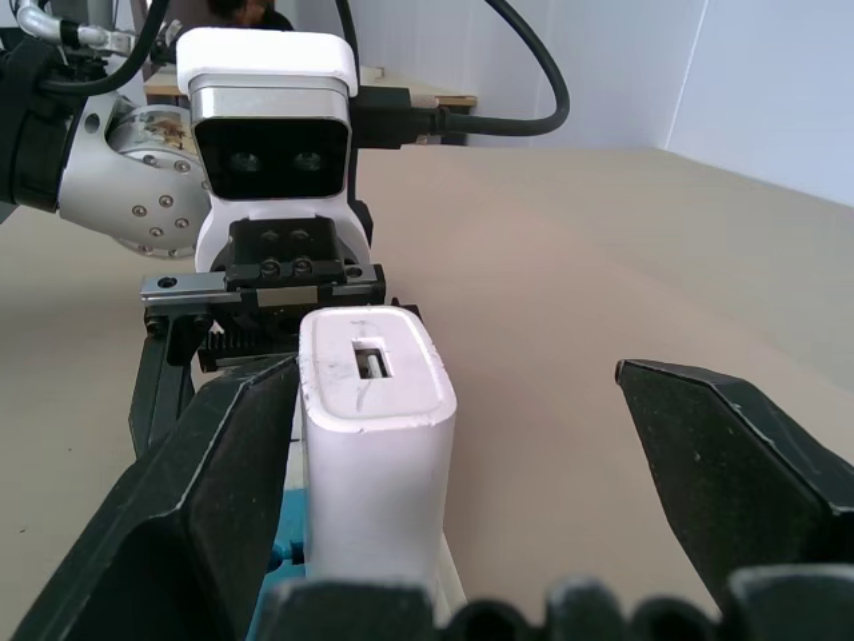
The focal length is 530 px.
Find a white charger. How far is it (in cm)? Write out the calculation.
Location: (375, 383)
Edge pixels: (306, 452), (450, 447)
Size in pixels = sqrt((450 - 306)**2 + (452 - 447)**2) = 144 px
True size ~ 2.2 cm
Distance from the camera = focal length * true size / size in pixels = 530 * 2.2 / 144 = 8.1 cm
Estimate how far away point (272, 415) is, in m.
0.089
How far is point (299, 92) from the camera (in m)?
0.142
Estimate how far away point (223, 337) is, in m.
0.176
